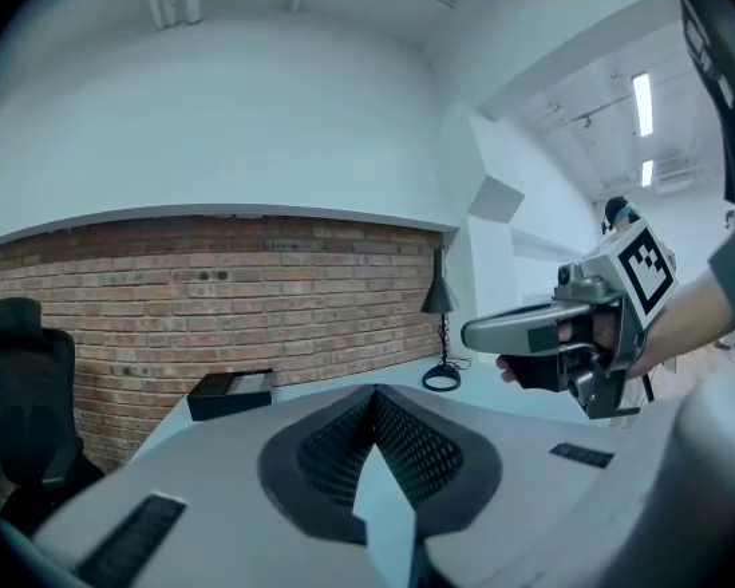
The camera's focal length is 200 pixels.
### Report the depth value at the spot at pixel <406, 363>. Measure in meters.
0.911 m or so.

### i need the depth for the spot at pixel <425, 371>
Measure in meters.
Around 0.793 m.

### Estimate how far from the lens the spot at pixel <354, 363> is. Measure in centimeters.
Around 83.2 cm.

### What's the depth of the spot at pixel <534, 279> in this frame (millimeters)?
That's 1577 mm.

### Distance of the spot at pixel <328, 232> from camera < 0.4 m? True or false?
False

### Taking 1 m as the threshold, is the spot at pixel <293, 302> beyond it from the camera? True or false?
False

